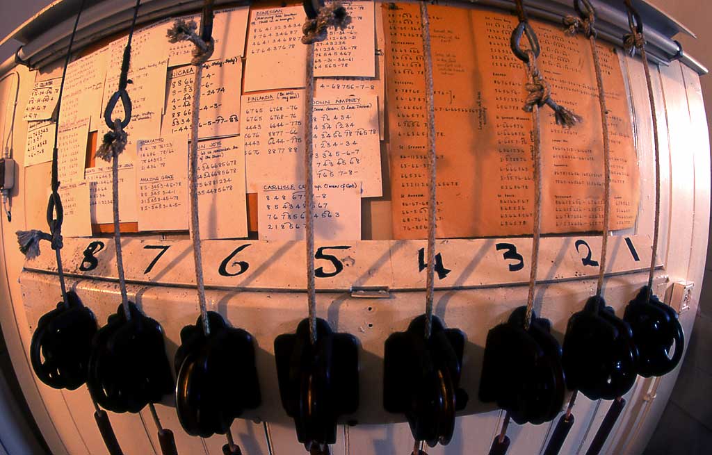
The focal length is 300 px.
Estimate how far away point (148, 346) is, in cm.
30.6
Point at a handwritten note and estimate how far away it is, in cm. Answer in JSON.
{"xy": [499, 129], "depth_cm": 34.6}
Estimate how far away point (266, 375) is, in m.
0.31
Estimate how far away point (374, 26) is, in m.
0.35
